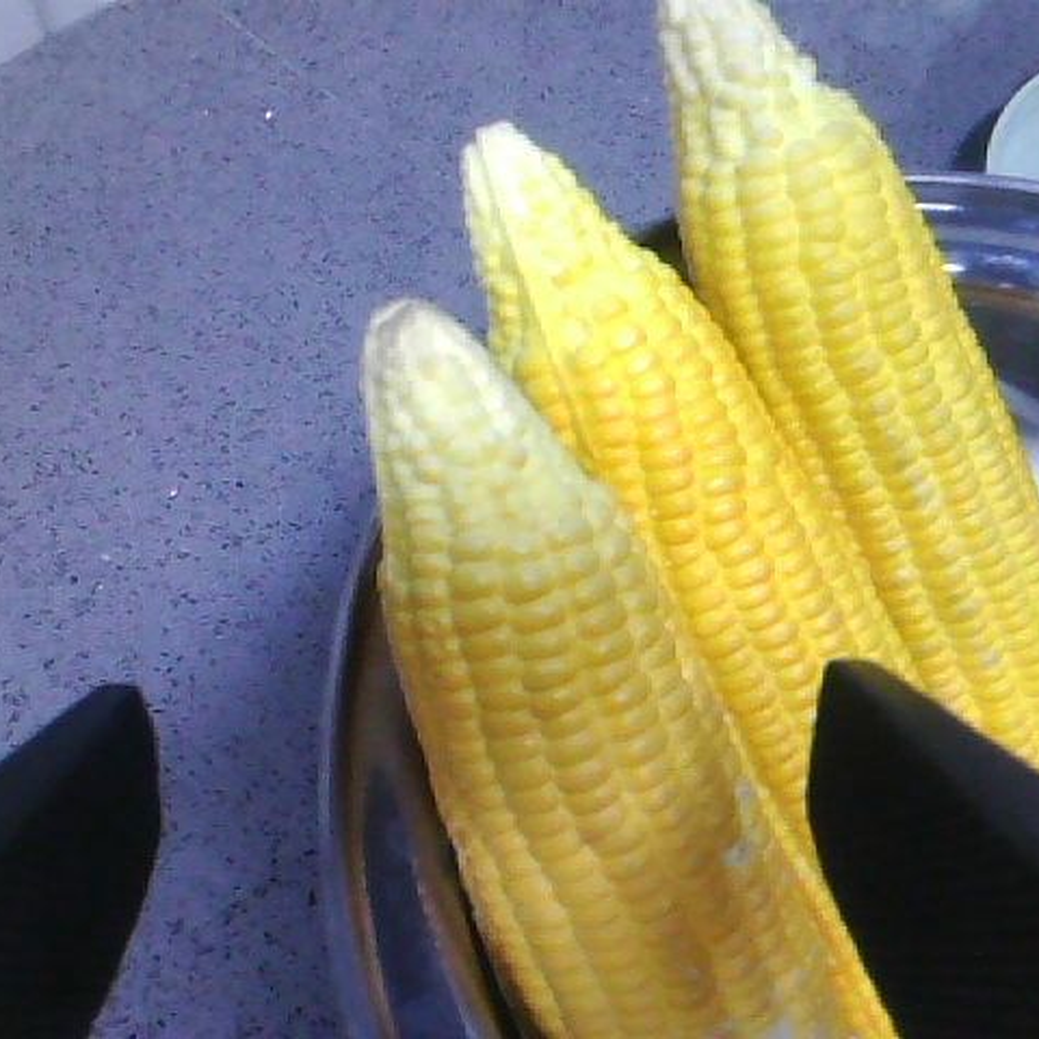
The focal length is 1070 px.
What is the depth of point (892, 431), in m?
0.193
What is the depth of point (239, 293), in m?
0.379
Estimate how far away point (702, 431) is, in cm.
17.5
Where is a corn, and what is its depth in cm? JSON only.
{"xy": [648, 899], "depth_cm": 15.0}
